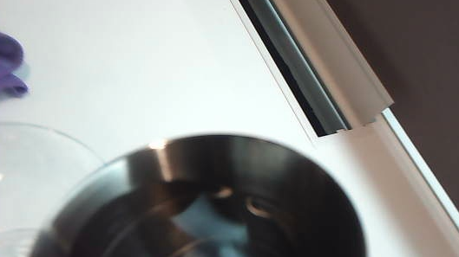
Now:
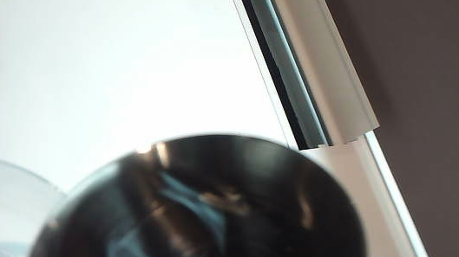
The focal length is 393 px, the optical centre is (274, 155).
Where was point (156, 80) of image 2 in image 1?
[174, 90]
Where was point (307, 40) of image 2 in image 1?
[313, 36]
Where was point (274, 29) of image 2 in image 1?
[280, 32]
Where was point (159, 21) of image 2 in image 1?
[171, 39]
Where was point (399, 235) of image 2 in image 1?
[434, 208]
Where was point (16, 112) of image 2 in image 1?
[56, 131]
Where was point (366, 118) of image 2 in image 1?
[380, 98]
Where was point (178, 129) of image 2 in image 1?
[199, 130]
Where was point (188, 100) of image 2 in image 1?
[206, 105]
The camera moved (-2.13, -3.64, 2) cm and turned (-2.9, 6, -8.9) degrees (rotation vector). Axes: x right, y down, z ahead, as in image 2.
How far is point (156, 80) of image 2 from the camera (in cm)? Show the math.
Match in image 1: (174, 90)
Lens distortion: small
Without the rotation = (174, 90) rotated by (2.9, -6, 8.9) degrees = (141, 48)
Disparity in y = 48 - 80 = -32 px
Pixels from centre = 48 - 155 = -107 px
Depth = (focal length * move down - pixels from centre * move ahead) / disparity = (393 * (-3.64) - (-107) * 2) / (-32) = (-1430.52 - (-214)) / (-32) = -1216.52 / (-32) = 38.0 cm
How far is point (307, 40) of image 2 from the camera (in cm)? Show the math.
Match in image 1: (313, 36)
Lens distortion: small
Without the rotation = (313, 36) rotated by (2.9, -6, 8.9) degrees = (292, 19)
Disparity in y = 19 - 40 = -21 px
Pixels from centre = 19 - 155 = -136 px
Depth = (focal length * move down - pixels from centre * move ahead) / disparity = (393 * (-3.64) - (-136) * 2) / (-21) = (-1430.52 - (-272)) / (-21) = -1158.52 / (-21) = 55.2 cm
